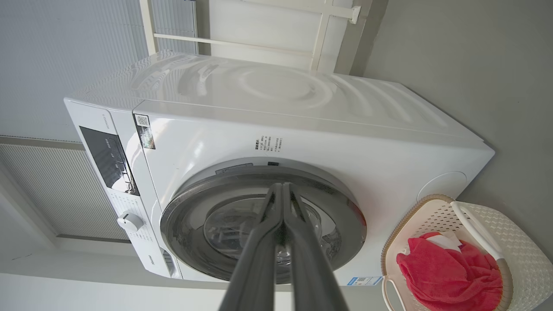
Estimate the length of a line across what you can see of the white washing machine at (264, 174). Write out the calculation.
Real size: about 80.0 cm
Endpoints: (88, 155), (455, 196)
Size in pixels = sqrt((455 - 88)^2 + (196 - 155)^2) = 369 px
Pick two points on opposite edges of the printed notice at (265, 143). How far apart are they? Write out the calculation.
Real size: about 4.9 cm
Endpoints: (255, 143), (281, 144)
Size in pixels = sqrt((281 - 255)^2 + (144 - 143)^2) = 26 px
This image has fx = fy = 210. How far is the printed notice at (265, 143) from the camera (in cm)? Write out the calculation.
Depth = focal length * real size / size in pixels = 210 * 4.9 / 26 = 39.6 cm
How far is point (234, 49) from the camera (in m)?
1.138
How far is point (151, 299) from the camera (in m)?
1.532
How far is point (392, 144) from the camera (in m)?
0.389
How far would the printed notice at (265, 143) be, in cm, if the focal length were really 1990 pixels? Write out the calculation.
Depth = focal length * real size / size in pixels = 1990 * 4.9 / 26 = 375.0 cm
